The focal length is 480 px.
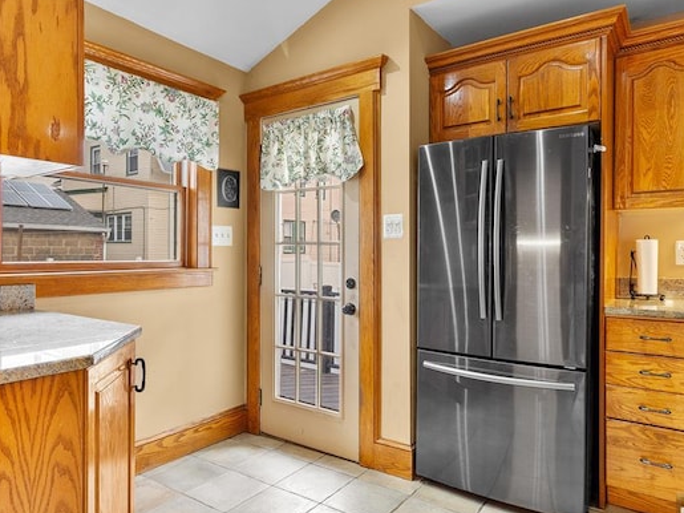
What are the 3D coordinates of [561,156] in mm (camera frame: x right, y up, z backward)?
(960, 440, -2114)

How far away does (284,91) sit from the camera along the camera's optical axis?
2.94 meters

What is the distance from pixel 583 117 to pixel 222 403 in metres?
2.59

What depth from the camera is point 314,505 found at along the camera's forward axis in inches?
90.4

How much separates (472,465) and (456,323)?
680 mm

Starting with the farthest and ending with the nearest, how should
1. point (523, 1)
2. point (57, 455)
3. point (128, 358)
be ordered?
point (523, 1) → point (128, 358) → point (57, 455)

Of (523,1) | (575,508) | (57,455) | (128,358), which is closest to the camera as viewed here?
(57,455)

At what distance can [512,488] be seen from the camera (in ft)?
7.31

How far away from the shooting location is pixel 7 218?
2147mm

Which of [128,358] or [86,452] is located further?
[128,358]

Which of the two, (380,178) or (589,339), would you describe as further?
(380,178)

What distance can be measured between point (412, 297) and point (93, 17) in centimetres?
213

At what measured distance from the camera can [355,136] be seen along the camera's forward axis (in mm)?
2660

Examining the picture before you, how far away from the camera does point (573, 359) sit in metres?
2.11

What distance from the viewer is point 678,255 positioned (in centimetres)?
256

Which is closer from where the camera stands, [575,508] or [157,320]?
[575,508]

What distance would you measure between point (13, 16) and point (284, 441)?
261cm

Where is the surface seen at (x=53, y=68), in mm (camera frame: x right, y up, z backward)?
(-743, 485, -1223)

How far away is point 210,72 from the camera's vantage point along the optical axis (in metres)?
2.95

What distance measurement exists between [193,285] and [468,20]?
2.18m

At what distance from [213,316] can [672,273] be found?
2.61 meters

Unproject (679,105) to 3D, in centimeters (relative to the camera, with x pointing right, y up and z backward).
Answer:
(159, 71, -227)

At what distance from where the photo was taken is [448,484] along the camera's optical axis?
2416 mm
